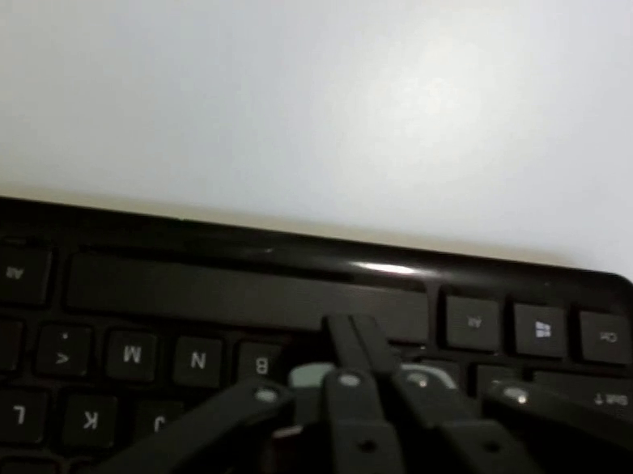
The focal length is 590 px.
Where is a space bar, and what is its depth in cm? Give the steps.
Location: (119, 285)
Opposite edges: (69, 280), (426, 316)
Size in pixels = √((426 - 69)² + (316 - 280)²) = 359 px
True size ≈ 10.9 cm
Depth = focal length · true size / size in pixels = 590 · 10.9 / 359 = 17.9 cm
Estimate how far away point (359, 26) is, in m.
0.218
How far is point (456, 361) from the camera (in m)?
0.188
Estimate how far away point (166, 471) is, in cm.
9.8
